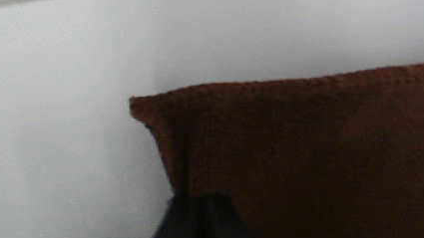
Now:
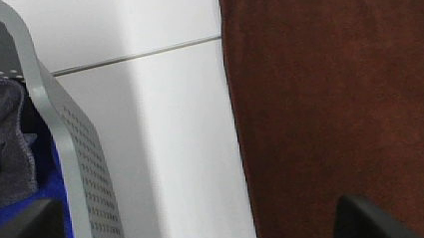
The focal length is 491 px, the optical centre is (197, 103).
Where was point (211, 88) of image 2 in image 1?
[92, 118]
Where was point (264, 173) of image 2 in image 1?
out of view
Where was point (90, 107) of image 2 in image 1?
out of view
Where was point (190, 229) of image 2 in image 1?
out of view
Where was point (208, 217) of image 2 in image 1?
out of view
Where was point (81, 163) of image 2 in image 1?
out of view
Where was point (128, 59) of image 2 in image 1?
out of view
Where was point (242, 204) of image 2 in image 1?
out of view
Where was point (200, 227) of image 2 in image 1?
out of view
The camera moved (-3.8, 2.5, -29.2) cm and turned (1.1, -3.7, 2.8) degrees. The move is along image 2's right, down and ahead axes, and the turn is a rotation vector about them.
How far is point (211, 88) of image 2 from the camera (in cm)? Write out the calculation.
Same point in image 1: (92, 118)
Lens distortion: small
Without the rotation = (92, 118) rotated by (-1.1, 3.7, -2.8) degrees = (126, 132)
Disparity in x = 126 − 211 = -85 px
Pixels from centre = 126 − 197 = -71 px
Depth = (focal length × move right − pixels from centre × move ahead) / disparity = (491 × (-3.8) − (-71) × (-29.2)) / (-85) = (-1865.8 − 2073.2) / (-85) = -3939 / (-85) = 46.3 cm
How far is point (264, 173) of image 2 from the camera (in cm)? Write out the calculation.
Same point in image 1: out of view, so can't triangulate
Estimated depth ≈ 44.1 cm
